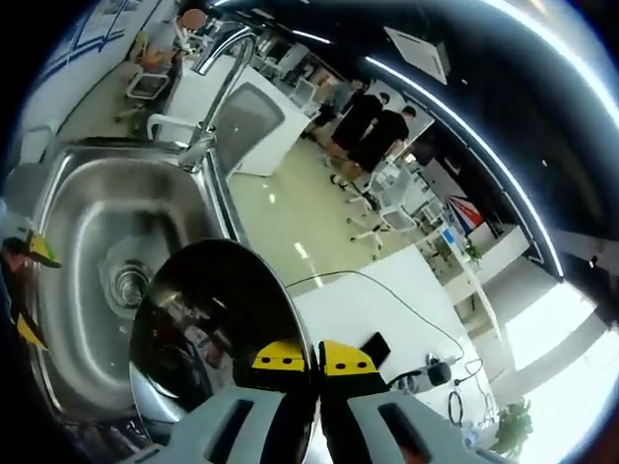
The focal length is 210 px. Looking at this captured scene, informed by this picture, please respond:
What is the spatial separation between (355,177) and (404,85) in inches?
98.64

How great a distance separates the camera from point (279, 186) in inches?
85.14

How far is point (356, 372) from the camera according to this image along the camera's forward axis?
7.0cm

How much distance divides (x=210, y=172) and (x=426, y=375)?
69.5cm

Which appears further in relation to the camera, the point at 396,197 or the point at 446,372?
the point at 396,197

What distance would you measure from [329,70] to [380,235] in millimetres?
4230

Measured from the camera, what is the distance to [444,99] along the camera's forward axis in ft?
8.368

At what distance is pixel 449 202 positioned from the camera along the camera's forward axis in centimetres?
404.0

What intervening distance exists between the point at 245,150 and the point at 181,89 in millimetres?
876

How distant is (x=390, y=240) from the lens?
3032 mm

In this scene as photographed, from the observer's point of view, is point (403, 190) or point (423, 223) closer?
point (403, 190)

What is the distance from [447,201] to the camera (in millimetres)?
4072

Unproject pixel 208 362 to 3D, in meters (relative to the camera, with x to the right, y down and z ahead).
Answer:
(-0.093, 0.116, 0.145)

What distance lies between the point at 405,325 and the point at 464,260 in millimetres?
2935

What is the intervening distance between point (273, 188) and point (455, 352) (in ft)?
6.631

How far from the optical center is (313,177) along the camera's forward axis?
110.82 inches

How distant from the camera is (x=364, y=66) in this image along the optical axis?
3.589 metres

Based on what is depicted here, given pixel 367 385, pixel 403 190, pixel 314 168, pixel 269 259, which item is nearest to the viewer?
pixel 367 385

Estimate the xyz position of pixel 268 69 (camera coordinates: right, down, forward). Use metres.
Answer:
(-1.257, -4.779, 4.664)

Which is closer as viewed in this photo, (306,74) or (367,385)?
(367,385)

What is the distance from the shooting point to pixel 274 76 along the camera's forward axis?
4.742 metres

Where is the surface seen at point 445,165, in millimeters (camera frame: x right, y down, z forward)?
(3118, -1563, 3924)

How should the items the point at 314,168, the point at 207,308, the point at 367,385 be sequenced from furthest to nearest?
the point at 314,168
the point at 207,308
the point at 367,385
